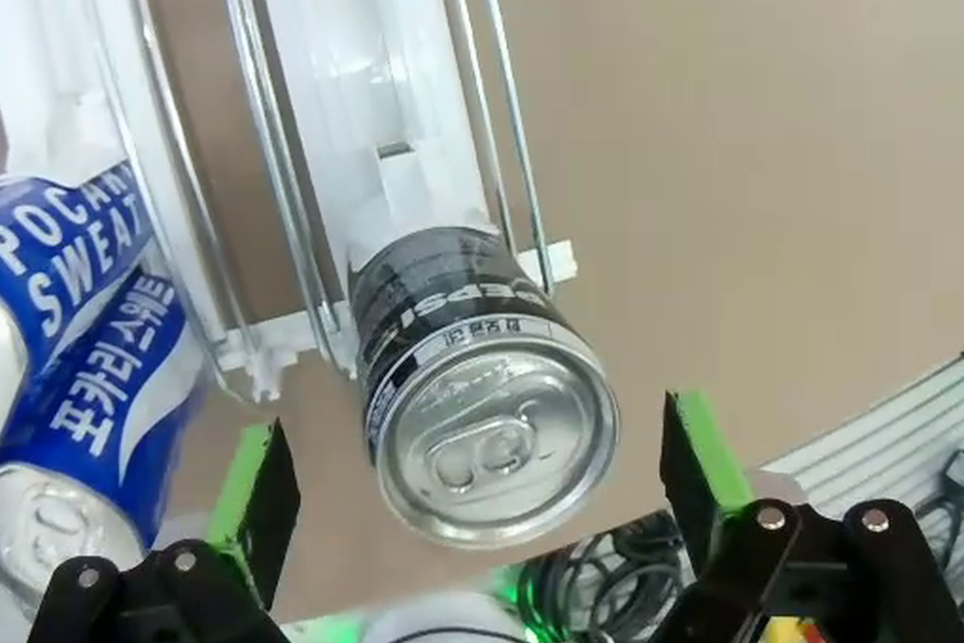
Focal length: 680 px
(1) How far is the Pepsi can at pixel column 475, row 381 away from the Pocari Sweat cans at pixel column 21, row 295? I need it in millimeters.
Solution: 99mm
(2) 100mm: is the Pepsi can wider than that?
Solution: nope
